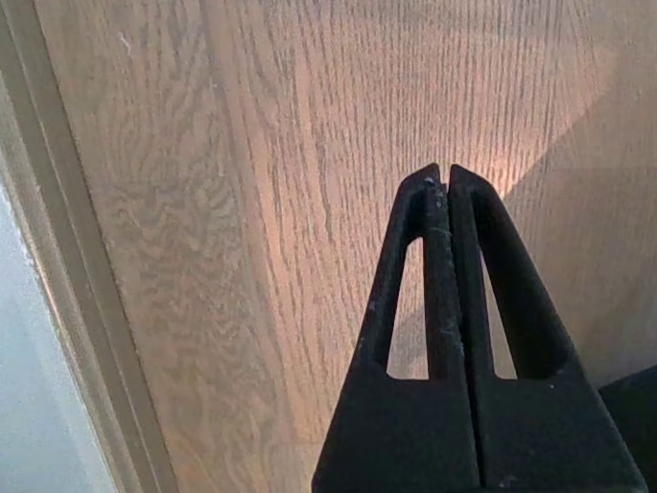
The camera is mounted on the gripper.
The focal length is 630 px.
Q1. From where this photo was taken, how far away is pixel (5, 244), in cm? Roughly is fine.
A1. about 44 centimeters

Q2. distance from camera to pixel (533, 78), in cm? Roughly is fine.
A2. about 44 centimeters

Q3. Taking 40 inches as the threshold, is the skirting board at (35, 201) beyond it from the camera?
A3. no

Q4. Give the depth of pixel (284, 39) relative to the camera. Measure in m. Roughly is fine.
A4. about 0.44 meters

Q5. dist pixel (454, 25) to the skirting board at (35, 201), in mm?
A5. about 317 millimeters

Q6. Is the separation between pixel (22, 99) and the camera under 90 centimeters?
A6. yes

